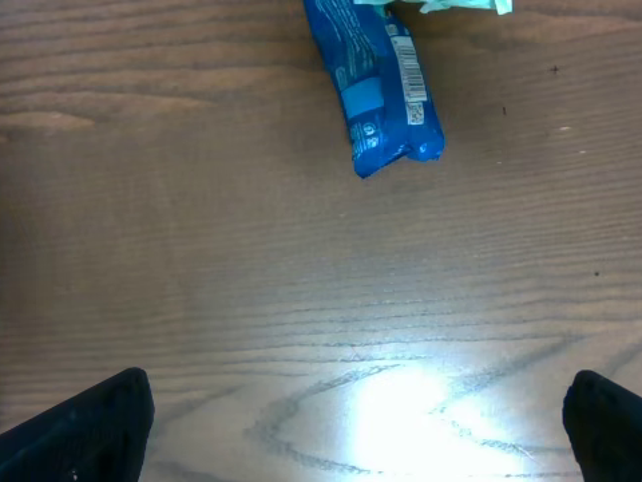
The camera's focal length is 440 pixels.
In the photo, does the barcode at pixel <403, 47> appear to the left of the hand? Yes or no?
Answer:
No.
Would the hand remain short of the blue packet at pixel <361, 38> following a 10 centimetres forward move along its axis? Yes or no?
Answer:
Yes.
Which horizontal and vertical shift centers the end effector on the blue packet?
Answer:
0.4 centimetres right, 6.8 centimetres up.
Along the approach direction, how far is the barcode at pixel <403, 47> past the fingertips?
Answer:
18.4 centimetres.
